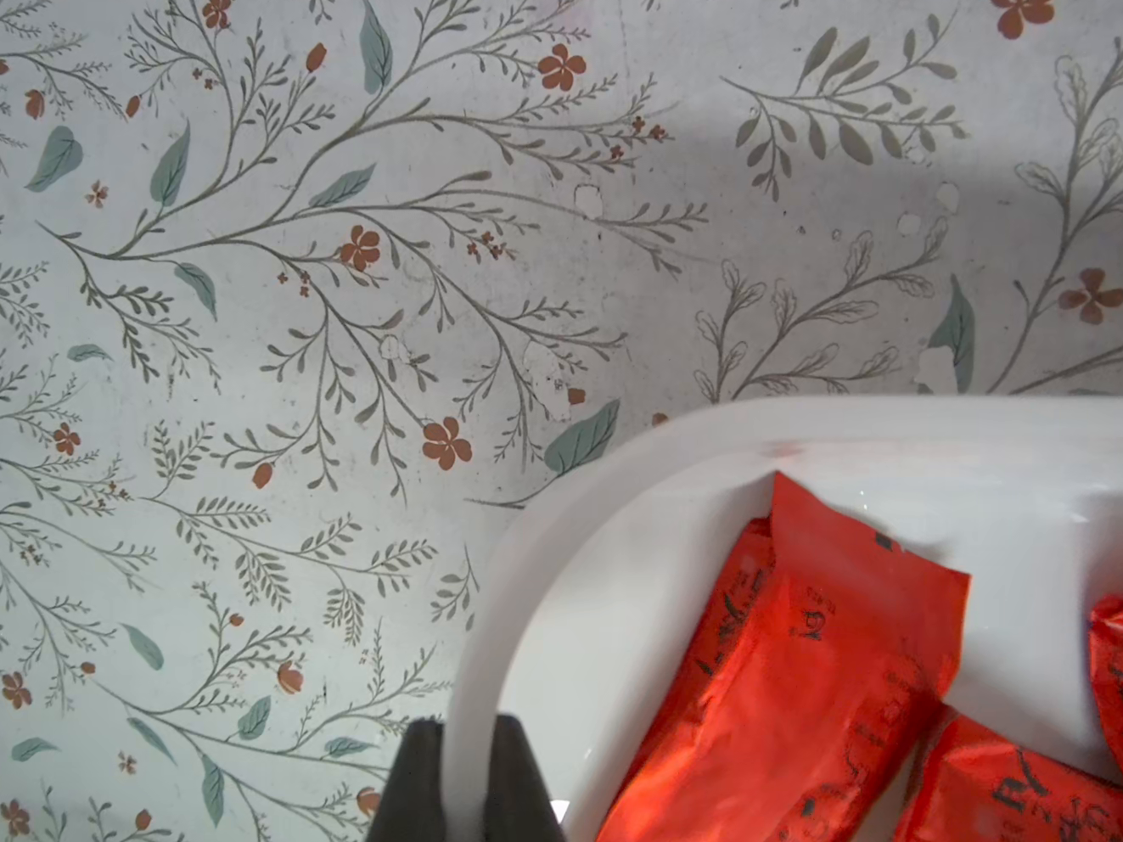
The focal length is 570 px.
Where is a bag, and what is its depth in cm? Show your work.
Location: (773, 749)
Opposite edges: (676, 677), (886, 784)
Size in pixels = √((886 − 676)² + (784 − 677)²) = 236 px
Actual size ≈ 5.3 cm
Depth = focal length × actual size / size in pixels = 570 × 5.3 / 236 = 12.8 cm
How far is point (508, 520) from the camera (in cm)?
21.0
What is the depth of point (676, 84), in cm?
18.4
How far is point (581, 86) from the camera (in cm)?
19.2
